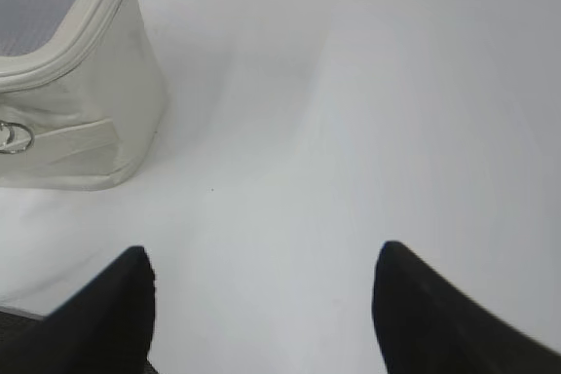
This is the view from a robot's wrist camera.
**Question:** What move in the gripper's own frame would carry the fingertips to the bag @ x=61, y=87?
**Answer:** 128 mm to the left, 2 mm up and 213 mm forward

